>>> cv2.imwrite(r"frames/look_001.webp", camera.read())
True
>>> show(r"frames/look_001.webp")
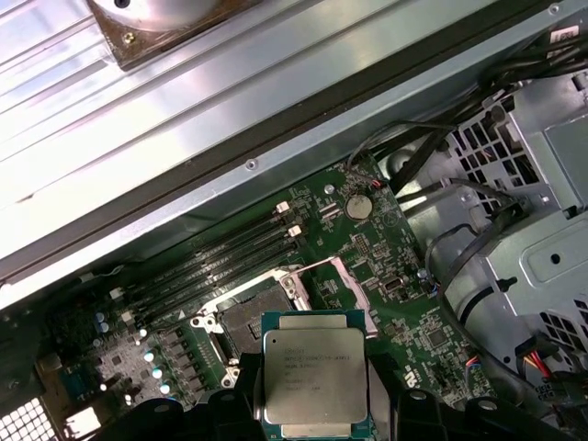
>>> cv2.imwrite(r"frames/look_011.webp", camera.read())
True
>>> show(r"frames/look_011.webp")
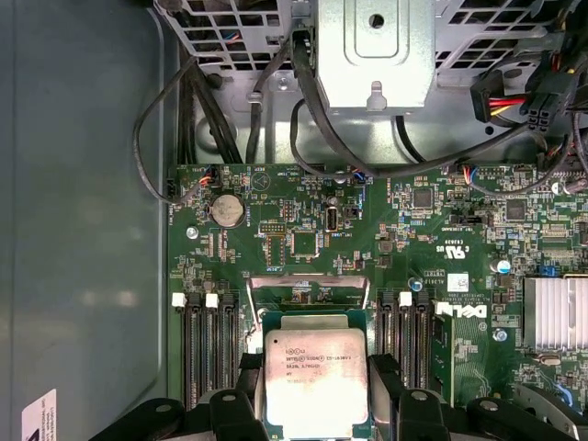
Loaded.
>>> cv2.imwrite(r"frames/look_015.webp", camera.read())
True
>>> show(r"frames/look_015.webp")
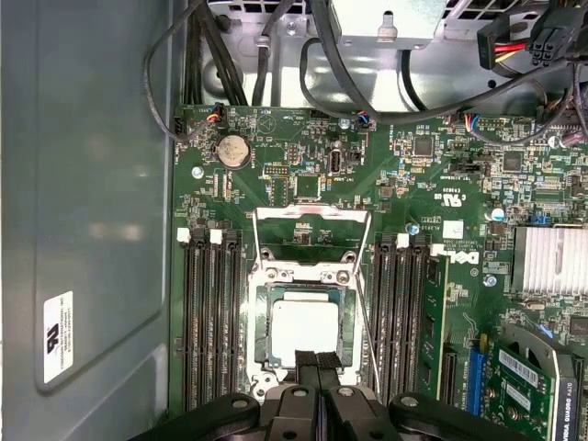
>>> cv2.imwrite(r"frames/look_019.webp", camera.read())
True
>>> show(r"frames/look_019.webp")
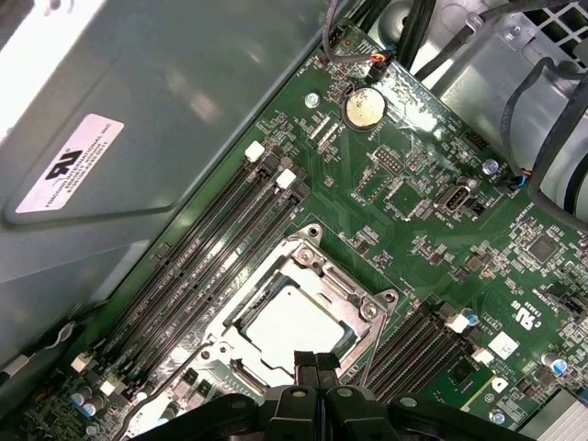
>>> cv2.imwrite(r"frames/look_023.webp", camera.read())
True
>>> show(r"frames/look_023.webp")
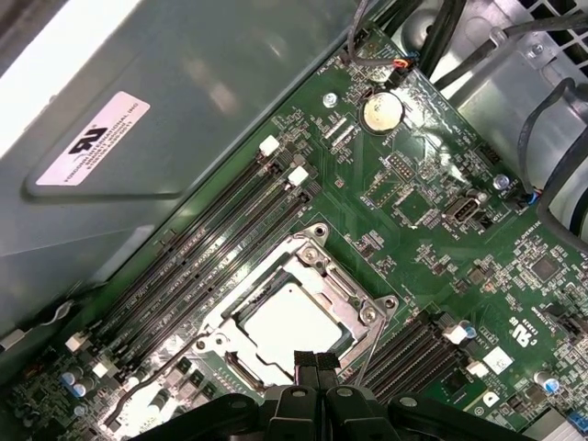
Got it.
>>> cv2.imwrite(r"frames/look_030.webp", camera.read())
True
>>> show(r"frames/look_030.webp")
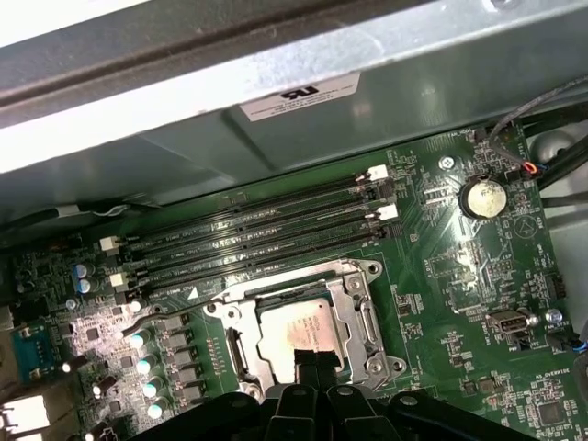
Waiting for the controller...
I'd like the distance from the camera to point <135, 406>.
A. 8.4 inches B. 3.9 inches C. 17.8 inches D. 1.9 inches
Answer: A. 8.4 inches
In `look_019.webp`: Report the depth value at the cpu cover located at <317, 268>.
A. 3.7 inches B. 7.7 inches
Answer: B. 7.7 inches
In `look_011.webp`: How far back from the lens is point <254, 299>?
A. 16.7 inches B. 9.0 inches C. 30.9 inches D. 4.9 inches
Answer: B. 9.0 inches
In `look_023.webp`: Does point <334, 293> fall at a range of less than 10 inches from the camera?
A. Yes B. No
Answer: A. Yes
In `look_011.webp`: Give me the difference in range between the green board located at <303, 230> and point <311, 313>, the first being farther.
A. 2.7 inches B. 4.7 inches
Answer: A. 2.7 inches
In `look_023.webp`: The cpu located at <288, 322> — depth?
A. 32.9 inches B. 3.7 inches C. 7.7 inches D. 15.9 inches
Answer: C. 7.7 inches
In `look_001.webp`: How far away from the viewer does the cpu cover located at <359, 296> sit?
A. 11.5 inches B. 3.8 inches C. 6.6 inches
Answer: A. 11.5 inches
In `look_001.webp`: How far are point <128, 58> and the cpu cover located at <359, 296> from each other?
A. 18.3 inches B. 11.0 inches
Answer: B. 11.0 inches
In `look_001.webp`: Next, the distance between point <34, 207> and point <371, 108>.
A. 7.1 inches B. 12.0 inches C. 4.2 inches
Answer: B. 12.0 inches
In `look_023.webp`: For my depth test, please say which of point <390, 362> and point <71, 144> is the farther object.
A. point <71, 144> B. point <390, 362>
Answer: B. point <390, 362>
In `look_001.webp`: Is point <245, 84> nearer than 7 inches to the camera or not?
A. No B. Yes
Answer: A. No
